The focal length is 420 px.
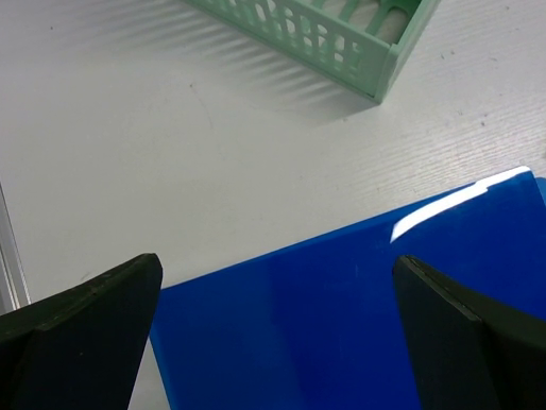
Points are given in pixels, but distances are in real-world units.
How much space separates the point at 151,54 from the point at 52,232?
164mm

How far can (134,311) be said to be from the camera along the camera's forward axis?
0.127 m

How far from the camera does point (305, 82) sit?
1.052 ft

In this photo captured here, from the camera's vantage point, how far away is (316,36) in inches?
10.41

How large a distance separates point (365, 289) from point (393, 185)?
0.262ft

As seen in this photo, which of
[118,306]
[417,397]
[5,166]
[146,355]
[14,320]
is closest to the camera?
[14,320]

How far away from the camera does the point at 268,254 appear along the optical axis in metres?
0.314

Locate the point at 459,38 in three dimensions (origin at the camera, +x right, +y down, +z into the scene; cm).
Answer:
(14.0, -12.4, 30.6)

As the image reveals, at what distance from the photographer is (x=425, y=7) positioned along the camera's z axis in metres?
0.225

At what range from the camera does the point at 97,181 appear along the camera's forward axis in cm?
34.0

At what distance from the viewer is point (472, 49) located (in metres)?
0.304

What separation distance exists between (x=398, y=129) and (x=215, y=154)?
14.1cm

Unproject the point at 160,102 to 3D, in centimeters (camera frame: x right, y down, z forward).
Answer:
(-8.9, -8.1, 33.7)

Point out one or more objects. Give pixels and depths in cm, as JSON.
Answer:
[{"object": "blue folder", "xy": [374, 329], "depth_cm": 29.8}, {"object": "green rack", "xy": [374, 53], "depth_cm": 24.0}]

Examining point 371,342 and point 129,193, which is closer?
point 371,342

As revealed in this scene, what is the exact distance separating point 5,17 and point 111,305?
359 mm

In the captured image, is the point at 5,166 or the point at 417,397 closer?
the point at 417,397

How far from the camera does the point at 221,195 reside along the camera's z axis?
324 mm
